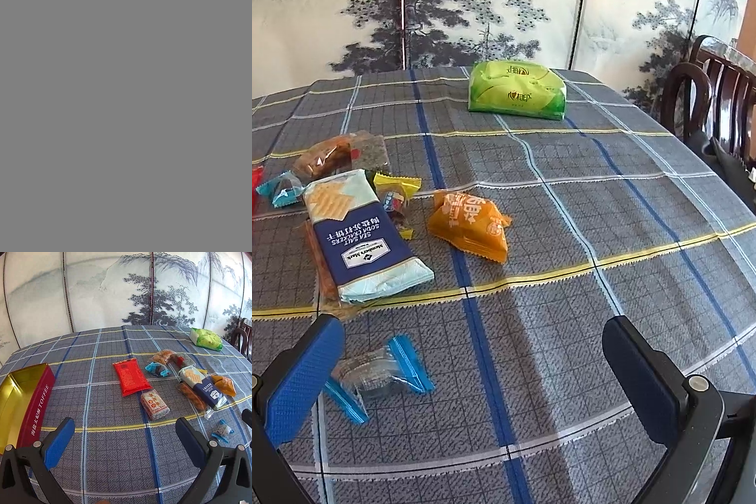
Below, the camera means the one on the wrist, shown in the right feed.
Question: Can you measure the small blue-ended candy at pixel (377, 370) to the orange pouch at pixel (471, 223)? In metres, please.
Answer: 0.115 metres

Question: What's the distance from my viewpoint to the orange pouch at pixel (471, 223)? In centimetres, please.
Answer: 21.2 centimetres

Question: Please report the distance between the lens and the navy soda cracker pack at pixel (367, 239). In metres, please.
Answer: 0.193 metres

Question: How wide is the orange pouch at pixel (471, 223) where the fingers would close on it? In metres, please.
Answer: 0.057 metres

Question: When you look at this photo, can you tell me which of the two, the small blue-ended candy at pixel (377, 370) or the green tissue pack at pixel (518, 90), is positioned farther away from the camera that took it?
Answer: the green tissue pack

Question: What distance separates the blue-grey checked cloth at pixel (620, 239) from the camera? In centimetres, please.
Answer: 24.7 centimetres

